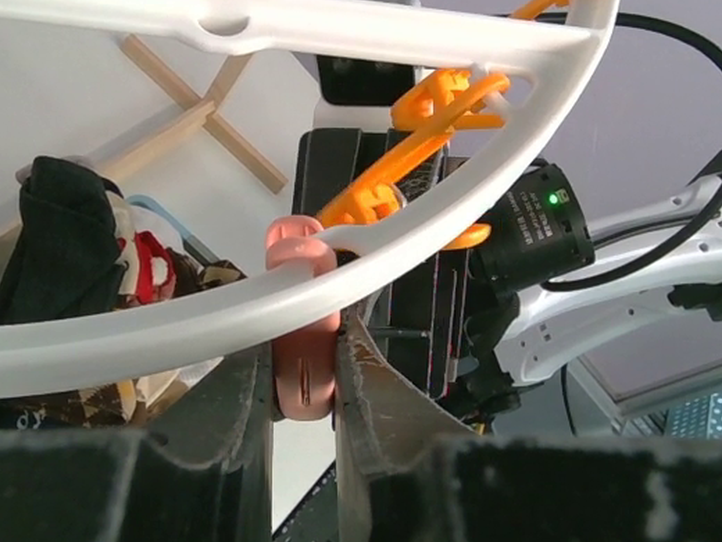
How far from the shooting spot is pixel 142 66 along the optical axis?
0.734 meters

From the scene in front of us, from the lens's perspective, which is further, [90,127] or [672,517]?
[90,127]

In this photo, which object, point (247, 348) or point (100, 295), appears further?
point (100, 295)

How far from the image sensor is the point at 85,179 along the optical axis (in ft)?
1.245

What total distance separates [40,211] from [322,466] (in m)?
0.391

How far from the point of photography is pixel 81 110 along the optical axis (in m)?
0.653

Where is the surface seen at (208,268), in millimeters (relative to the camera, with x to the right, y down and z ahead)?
(-139, -2, 535)

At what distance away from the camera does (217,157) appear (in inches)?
29.06

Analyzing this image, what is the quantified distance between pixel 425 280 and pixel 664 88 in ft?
2.182

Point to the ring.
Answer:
(139, 6)

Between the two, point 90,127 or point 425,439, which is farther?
point 90,127

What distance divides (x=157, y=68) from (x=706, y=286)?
64.1 cm

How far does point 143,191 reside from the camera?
2.130ft

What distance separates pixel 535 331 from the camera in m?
0.595

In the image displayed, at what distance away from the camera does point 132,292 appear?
0.391m

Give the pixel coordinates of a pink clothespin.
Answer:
(295, 249)

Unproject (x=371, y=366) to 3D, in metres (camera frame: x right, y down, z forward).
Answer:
(0.002, 0.017, 0.106)

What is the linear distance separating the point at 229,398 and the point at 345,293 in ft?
0.105

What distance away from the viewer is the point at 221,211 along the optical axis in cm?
70.1
